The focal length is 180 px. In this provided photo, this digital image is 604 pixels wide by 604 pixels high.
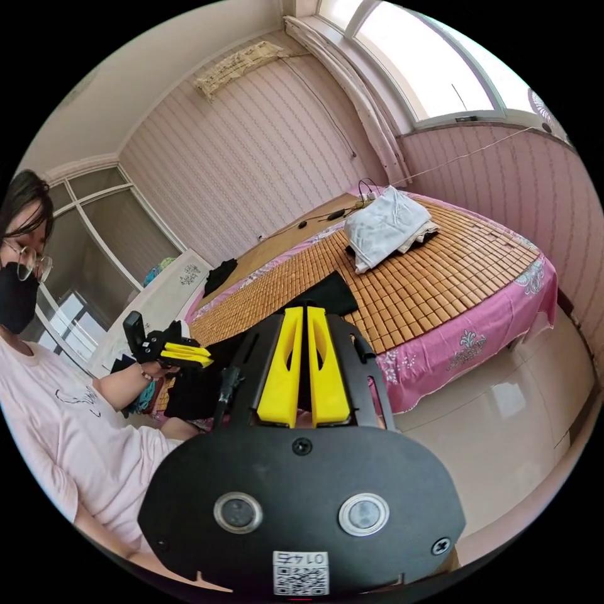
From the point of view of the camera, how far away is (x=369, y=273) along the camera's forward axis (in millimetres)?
571

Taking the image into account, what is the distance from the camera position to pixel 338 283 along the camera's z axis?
61.9 cm

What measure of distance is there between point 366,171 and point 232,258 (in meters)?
1.89

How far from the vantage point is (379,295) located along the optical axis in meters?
0.48

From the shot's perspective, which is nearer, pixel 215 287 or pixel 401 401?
pixel 401 401

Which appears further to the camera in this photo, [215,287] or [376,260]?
[215,287]

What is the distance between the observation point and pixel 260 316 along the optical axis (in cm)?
79.0

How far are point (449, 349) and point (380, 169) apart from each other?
2125 mm

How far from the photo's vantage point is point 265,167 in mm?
1525

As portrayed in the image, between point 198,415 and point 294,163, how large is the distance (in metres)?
2.22

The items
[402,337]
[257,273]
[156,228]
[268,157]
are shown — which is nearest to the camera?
[402,337]

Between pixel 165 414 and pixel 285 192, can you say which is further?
pixel 285 192

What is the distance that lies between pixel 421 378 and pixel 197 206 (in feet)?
8.23

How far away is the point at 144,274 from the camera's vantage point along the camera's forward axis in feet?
5.81

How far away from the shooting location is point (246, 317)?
86.5 cm

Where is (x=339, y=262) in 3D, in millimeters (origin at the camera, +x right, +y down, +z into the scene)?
(158, -197, 725)

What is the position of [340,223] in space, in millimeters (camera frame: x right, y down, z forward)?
(253, -562, 1073)

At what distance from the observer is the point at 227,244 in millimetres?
2073

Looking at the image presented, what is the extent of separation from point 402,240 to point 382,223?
0.352 ft

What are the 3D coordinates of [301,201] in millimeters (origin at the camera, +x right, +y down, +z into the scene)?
(-13, -1218, 1787)

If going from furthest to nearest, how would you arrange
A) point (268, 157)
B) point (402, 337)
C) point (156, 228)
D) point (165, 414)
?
point (156, 228)
point (268, 157)
point (165, 414)
point (402, 337)

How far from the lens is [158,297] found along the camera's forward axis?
4.612 ft

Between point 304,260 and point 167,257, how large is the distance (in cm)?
210.1
